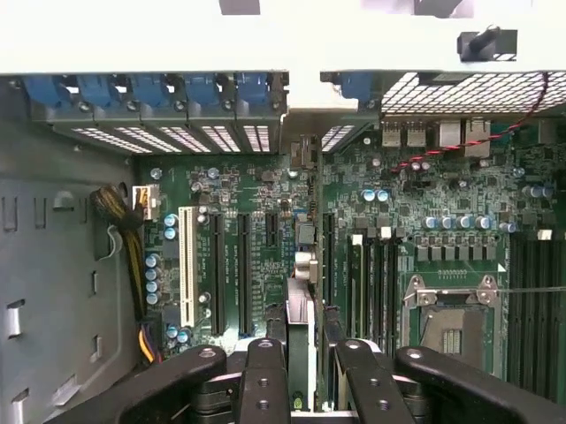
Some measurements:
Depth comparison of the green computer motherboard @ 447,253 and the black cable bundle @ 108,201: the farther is the green computer motherboard.
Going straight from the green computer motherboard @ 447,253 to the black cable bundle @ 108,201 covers 22.8 cm.
